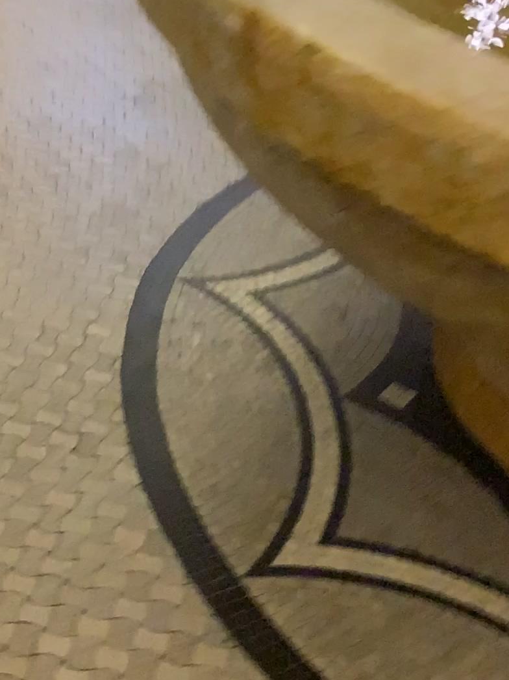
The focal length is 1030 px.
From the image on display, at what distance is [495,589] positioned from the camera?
141 centimetres

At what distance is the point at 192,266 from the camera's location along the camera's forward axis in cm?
196

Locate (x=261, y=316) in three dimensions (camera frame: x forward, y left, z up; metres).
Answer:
(1.86, -0.01, 0.04)

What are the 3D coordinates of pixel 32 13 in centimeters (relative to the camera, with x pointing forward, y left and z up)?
(287, 62, 91)

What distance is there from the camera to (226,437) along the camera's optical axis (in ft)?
5.27

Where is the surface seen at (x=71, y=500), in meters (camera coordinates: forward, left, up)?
(1.48, 0.27, -0.23)

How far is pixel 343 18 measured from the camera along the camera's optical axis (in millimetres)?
888

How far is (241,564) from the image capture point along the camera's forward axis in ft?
4.63

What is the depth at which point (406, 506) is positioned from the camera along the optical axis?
1.52m

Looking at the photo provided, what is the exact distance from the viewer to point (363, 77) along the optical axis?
816 millimetres

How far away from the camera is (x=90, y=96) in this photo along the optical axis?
8.13ft

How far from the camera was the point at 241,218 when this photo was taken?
6.83 ft

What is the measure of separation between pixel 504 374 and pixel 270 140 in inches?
30.1

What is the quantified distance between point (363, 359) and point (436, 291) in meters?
0.87
